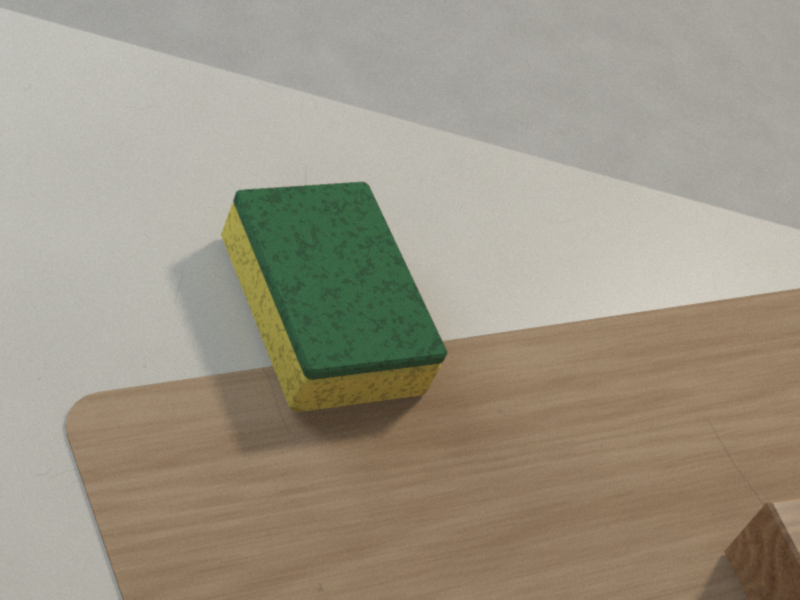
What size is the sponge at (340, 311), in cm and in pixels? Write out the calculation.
True size: about 9.1 cm
Edge pixels: (291, 186), (376, 400)
Apparent size = sqrt((376 - 291)^2 + (400 - 186)^2) = 230 px
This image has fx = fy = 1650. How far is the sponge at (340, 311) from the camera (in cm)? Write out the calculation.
Depth = focal length * true size / apparent size = 1650 * 9.1 / 230 = 65.3 cm
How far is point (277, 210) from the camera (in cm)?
62.0
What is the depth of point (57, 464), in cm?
55.2
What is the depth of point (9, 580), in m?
0.52
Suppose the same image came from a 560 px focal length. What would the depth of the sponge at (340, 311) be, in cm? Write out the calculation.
Depth = focal length * true size / apparent size = 560 * 9.1 / 230 = 22.2 cm
